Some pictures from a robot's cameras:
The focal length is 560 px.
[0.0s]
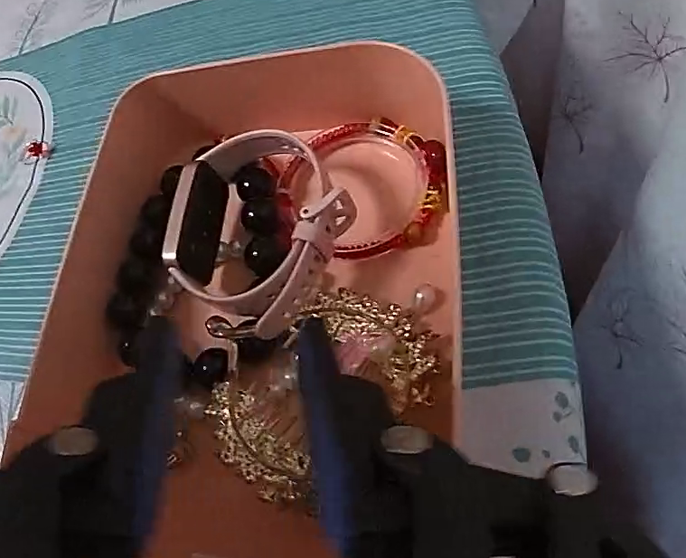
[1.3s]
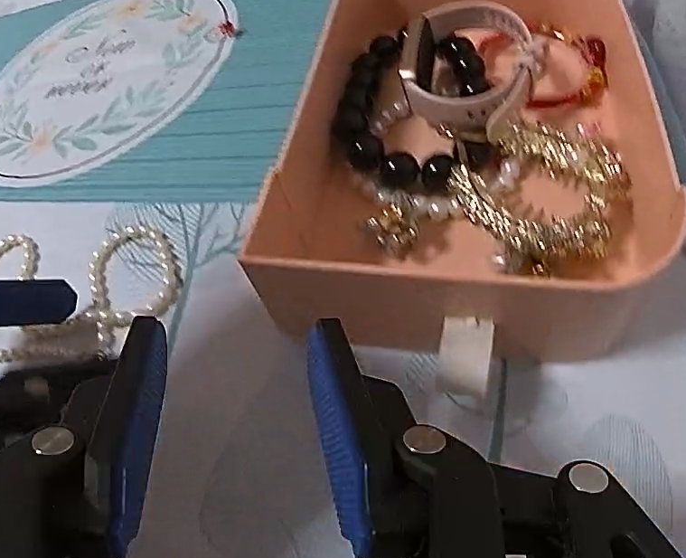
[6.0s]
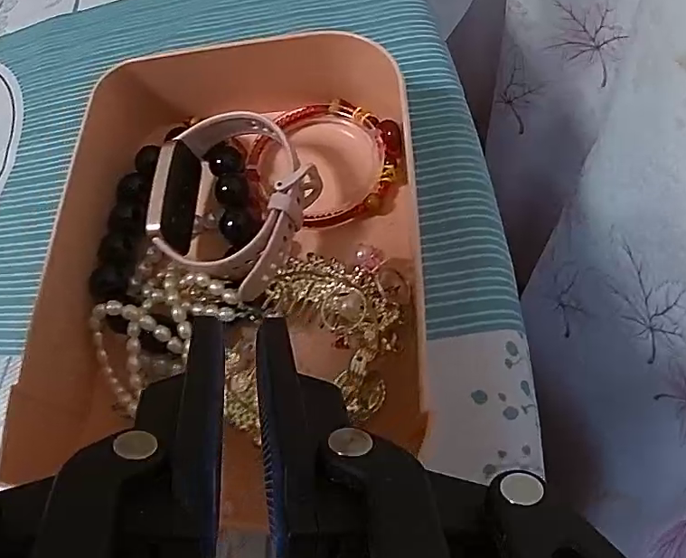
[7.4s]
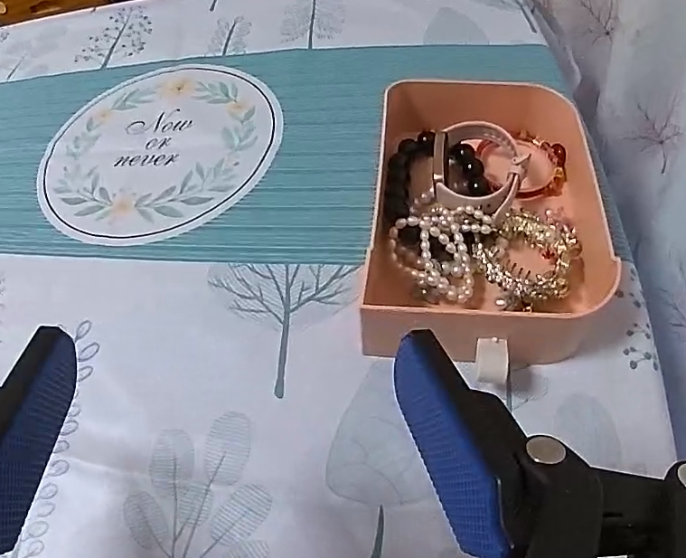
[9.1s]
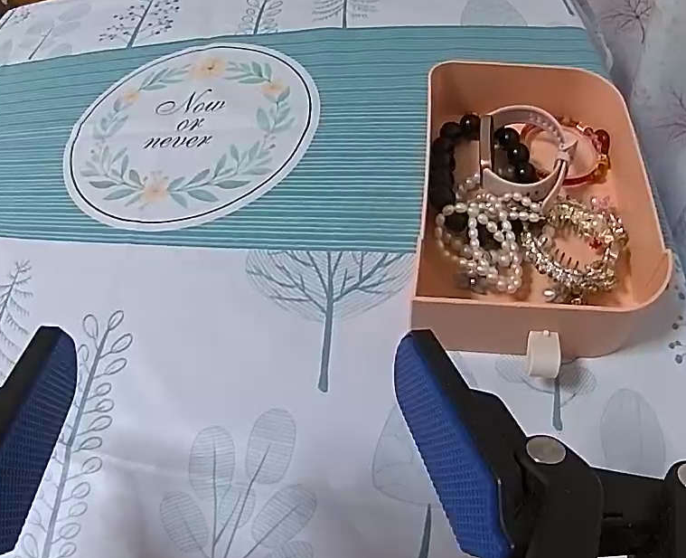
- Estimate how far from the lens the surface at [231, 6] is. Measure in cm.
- 49.1 cm
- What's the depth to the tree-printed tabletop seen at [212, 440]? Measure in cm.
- 27.2 cm
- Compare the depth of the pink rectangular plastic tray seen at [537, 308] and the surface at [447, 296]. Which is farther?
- the surface at [447, 296]
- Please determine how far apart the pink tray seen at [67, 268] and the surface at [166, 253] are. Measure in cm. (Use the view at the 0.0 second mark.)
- 3.6 cm
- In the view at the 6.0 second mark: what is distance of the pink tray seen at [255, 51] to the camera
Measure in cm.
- 21.1 cm
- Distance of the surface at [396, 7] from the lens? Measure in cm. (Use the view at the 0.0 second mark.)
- 25.8 cm
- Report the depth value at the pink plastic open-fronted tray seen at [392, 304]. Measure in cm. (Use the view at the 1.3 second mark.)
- 16.3 cm
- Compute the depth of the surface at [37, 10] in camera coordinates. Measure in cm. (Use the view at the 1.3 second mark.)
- 40.0 cm
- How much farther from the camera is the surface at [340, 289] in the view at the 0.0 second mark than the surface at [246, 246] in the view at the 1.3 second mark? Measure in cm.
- 3.1 cm
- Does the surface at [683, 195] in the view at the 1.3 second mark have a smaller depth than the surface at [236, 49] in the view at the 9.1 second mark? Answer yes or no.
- yes
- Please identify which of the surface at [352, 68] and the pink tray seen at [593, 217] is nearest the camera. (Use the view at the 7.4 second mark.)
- the pink tray seen at [593, 217]
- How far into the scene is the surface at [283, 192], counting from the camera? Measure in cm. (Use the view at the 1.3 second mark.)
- 17.9 cm
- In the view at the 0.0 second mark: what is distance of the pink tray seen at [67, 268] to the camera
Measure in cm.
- 17.3 cm
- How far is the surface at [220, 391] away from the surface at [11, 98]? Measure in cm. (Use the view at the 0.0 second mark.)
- 26.3 cm
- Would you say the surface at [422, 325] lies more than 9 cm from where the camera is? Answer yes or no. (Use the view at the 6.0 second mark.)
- yes
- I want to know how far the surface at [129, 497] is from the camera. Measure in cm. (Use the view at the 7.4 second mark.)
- 26.0 cm
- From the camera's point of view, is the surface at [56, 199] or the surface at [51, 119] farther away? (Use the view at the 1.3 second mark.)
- the surface at [51, 119]
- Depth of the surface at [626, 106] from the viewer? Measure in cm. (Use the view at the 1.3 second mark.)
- 20.2 cm
